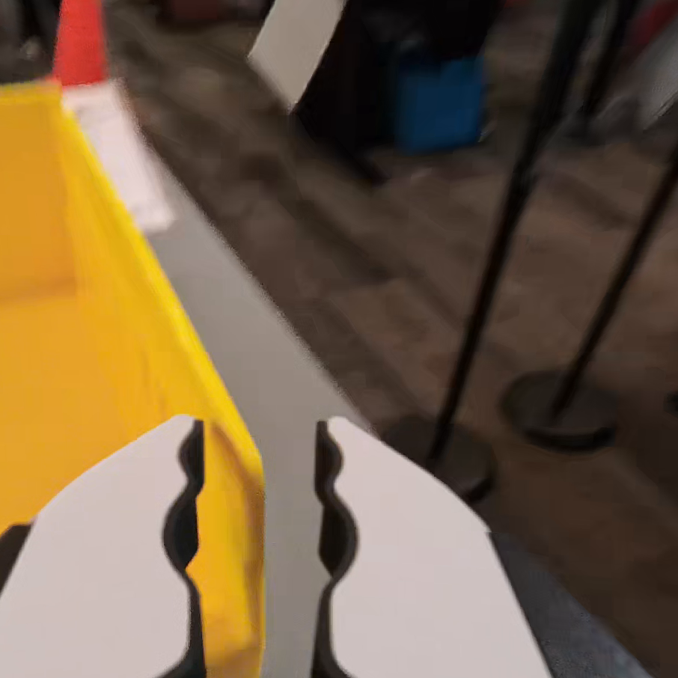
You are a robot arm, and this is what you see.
**what depth is the spot at (627, 352) at
Roughly is fine.**
I'd estimate 1.7 m.

**How far is the orange cone @ (81, 4) from the spot at (355, 187)? Roughly is fine.**
It comes to 1.4 m.

**How far does the camera sit from the orange cone @ (81, 4)? Roughly is fine.**
The depth is 2.7 m.

**Which would the camera see as farther away: the spot at (647, 416) or the spot at (355, 187)?**
The spot at (355, 187) is further.

